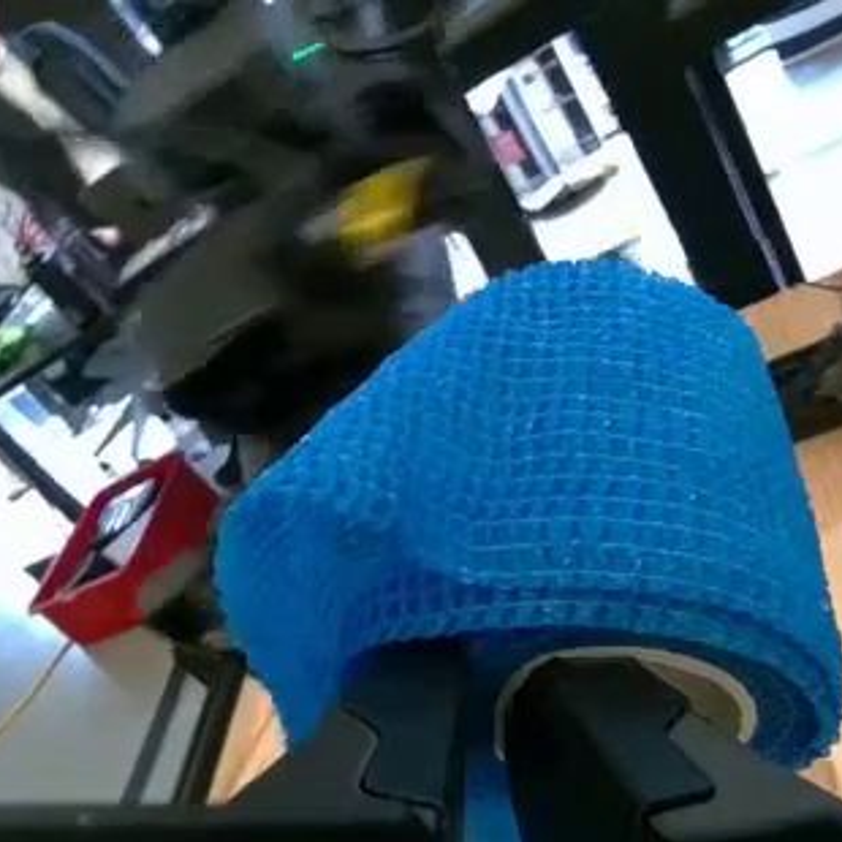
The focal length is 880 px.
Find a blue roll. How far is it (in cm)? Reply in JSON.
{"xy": [539, 501], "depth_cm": 9.2}
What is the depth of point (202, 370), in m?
0.23
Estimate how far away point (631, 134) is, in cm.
87.5
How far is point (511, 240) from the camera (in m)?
0.56
